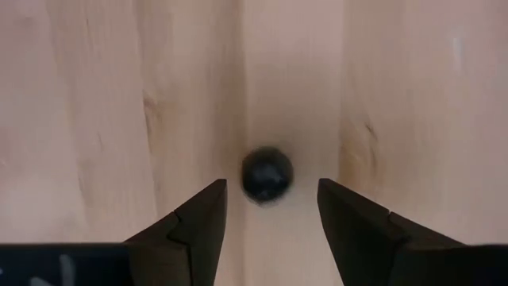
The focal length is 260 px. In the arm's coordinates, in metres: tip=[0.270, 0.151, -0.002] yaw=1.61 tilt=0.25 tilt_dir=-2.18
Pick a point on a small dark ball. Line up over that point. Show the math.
Small dark ball: at (267, 175)
Where the gripper would land: (277, 189)
Gap right in the picture: about -0.004 m
Gap up in the picture: about 0.008 m
Picture right, in the arm's axes = (cos(yaw), sin(yaw)) = (cos(1.61), sin(1.61)) = (-0.039, 0.999)
Picture up, in the arm's axes = (-sin(yaw), cos(yaw)) = (-0.999, -0.039)
Move = gap right * picture right + gap up * picture up = -0.004 * (-0.039, 0.999) + 0.008 * (-0.999, -0.039) = (-0.008, -0.004) m
Target = tip + move = (0.270, 0.151) + (-0.008, -0.004) = (0.262, 0.147) m
Length of the move = sqrt((-0.008)^2 + (-0.004)^2) = 0.009 m
Lined up before the move (within 0.02 m)? 0.009 < 0.02, so yes
